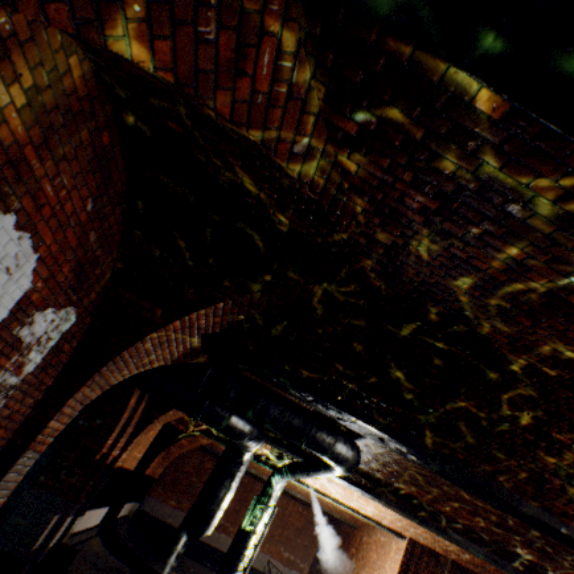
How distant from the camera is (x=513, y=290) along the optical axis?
2.85 m

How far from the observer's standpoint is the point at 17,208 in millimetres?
3138

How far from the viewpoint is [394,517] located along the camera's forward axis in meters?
13.3

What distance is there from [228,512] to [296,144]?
2357cm

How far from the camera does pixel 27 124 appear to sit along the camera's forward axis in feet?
9.39

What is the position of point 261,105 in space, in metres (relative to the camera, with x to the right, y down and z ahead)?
(-0.12, -0.96, 2.38)

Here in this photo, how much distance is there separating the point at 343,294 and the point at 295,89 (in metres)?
2.15

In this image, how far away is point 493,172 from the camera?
2.07 meters

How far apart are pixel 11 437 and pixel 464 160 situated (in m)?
5.15

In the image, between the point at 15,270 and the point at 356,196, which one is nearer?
the point at 356,196

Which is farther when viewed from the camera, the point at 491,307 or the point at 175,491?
the point at 175,491

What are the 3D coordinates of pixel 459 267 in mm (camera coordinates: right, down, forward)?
(1257, -131, 2960)

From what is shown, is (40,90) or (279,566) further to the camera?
(279,566)

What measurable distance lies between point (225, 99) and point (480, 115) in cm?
128

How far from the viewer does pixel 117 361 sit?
5149 mm

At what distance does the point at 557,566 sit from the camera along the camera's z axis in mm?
8640

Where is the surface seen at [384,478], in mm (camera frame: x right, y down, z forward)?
(2235, 4343, 9090)

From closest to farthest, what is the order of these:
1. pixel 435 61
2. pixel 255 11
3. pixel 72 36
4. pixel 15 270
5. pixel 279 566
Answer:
pixel 435 61 → pixel 255 11 → pixel 72 36 → pixel 15 270 → pixel 279 566

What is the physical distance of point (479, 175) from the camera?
84.3 inches

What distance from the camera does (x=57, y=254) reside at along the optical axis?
12.6 feet

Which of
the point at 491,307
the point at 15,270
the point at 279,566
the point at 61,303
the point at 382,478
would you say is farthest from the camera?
the point at 279,566

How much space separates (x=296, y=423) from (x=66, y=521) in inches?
202

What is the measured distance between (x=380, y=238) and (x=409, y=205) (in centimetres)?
52
